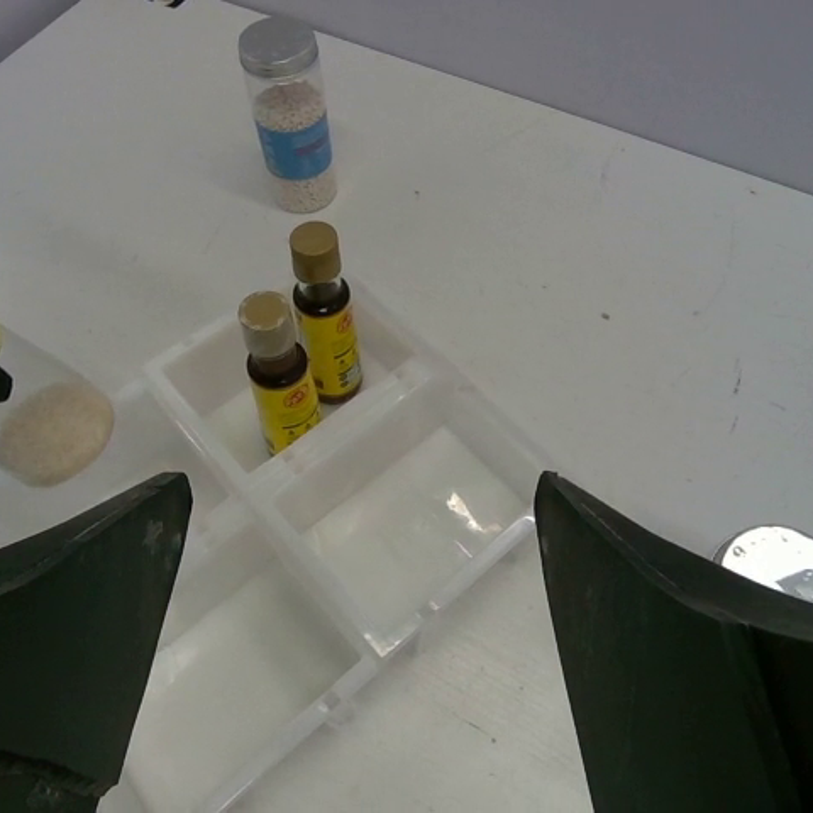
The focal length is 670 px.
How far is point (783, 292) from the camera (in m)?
0.545
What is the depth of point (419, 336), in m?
0.490
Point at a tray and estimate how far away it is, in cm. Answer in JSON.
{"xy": [314, 583], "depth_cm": 35.7}
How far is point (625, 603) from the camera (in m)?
0.096
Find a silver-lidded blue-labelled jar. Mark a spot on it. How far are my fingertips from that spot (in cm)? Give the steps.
Where the fingertips would meet: at (360, 490), depth ≈ 14.9 cm
Silver-lidded blue-labelled jar: at (276, 46), depth ≈ 48.6 cm
Ahead = object depth - fingertip depth = 48.6 - 14.9 = 33.7 cm
Right of the fingertips ≈ -7.6 cm
Down from the fingertips ≈ -29.0 cm
Distance = √(ahead² + right² + down²) = √(33.7² + (-7.6)² + (-29.0)²) = 45.1 cm
